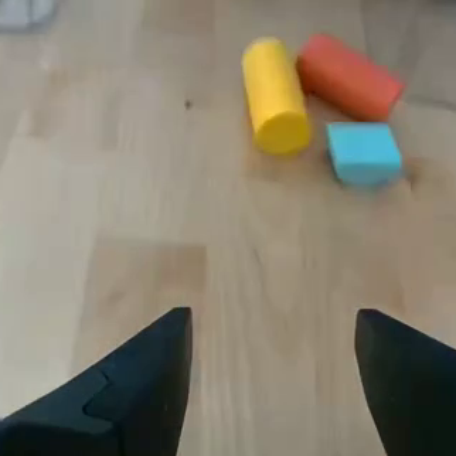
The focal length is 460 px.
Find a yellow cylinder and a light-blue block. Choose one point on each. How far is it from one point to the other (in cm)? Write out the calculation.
Yellow cylinder: at (281, 126), depth: about 22.8 cm
Light-blue block: at (366, 155), depth: about 23.2 cm
Gap across the image: about 4.5 cm
Depth gap = 23.2 - 22.8 = 0.4 cm
Total distance = sqrt(gap across the image^2 + depth gap^2) = sqrt(4.5^2 + 0.4^2) = 4.5 cm
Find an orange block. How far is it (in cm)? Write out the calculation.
Pixel: (340, 75)
Edge pixels: (302, 53), (392, 106)
Size in pixels = sqrt((392 - 302)^2 + (106 - 53)^2) = 104 px
Physical size: about 6.0 cm
Distance = focal length * physical size / size in pixels = 460 * 6.0 / 104 = 26.5 cm
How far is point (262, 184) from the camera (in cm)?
23.2
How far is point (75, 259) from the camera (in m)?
0.19
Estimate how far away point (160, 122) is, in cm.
24.1
